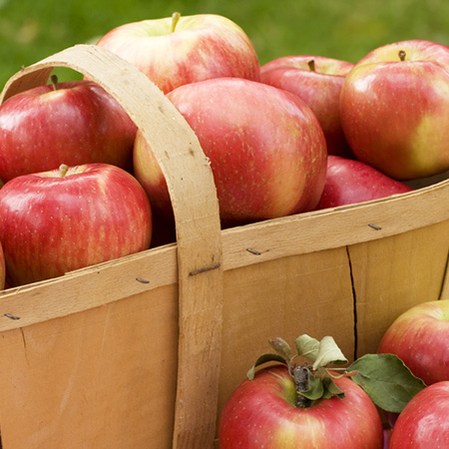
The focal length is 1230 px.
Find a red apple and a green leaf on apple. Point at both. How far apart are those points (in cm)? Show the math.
Red apple: at (247, 150), depth: about 55.9 cm
Green leaf on apple: at (386, 380), depth: about 55.1 cm
Offset in the image plane: about 12.1 cm
Depth offset = 55.9 - 55.1 = 0.8 cm
Straight-line distance = sqrt(offset in the image plane^2 + depth offset^2) = sqrt(12.1^2 + 0.8^2) = 12.1 cm
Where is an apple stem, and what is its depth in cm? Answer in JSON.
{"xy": [301, 385], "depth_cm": 53.1}
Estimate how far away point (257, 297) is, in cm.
56.7
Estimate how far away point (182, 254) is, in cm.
53.0
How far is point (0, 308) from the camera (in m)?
0.50
